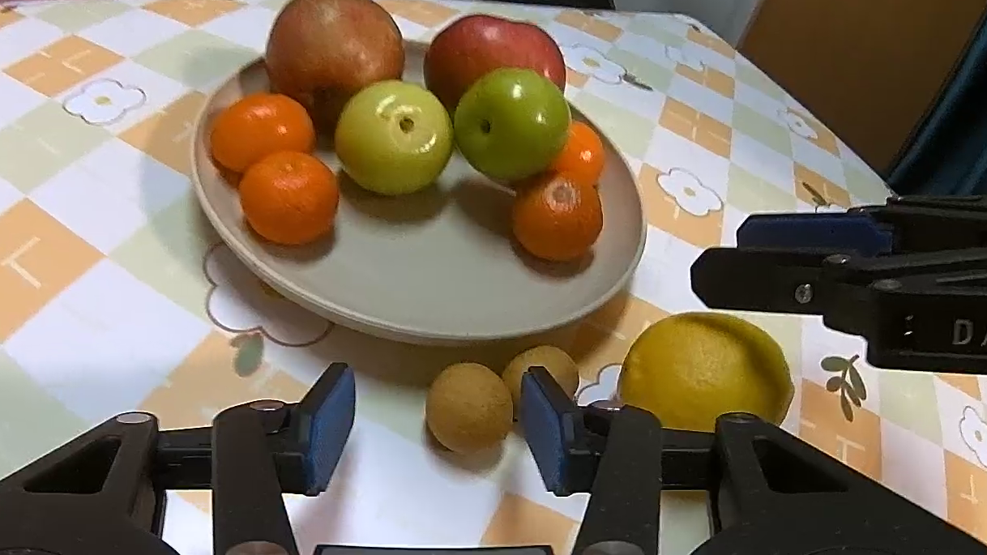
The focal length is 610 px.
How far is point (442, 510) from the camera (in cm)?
17.0
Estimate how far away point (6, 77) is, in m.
0.267
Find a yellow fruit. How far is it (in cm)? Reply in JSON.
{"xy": [691, 369], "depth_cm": 17.0}
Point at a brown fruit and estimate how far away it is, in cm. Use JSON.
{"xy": [331, 44], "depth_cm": 24.5}
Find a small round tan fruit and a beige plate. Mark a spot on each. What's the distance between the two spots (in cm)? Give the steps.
Small round tan fruit: at (467, 406), depth ≈ 16.6 cm
Beige plate: at (426, 267), depth ≈ 23.4 cm
Offset across the image ≈ 3.8 cm
Depth offset = 23.4 − 16.6 = 6.8 cm
Total distance = √(offset across the image² + depth offset²) = √(3.8² + 6.8²) = 7.8 cm
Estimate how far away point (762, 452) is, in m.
0.083
